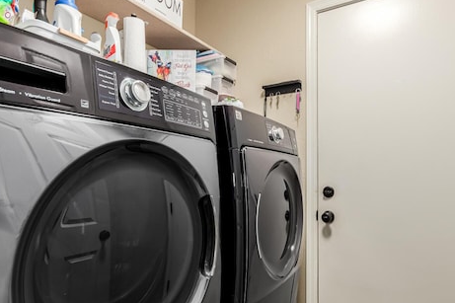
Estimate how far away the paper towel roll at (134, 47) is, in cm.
122.2
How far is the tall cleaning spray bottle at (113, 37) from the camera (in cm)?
114.0
